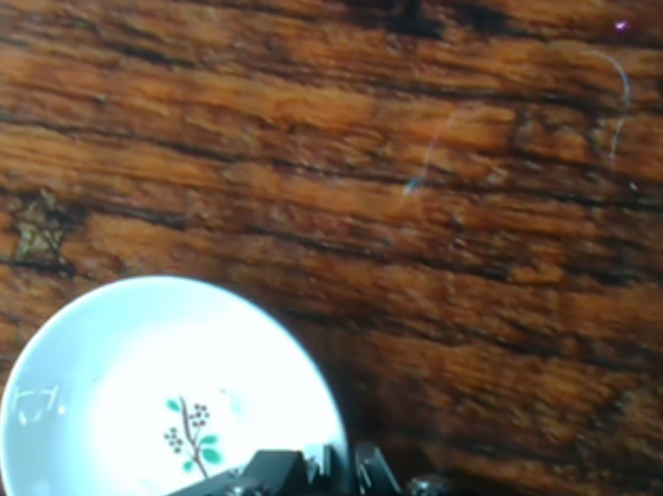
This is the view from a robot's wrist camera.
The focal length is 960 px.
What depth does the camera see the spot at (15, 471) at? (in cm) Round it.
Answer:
It's about 24cm away.
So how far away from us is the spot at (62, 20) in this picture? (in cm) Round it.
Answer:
I'd estimate 27cm.
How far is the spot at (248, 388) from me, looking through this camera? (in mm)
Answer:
238mm from the camera.
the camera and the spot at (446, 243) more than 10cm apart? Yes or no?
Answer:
Yes
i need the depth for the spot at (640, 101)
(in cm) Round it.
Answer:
Close to 25cm.
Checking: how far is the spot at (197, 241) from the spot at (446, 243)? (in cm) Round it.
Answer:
Best guess: 7cm.
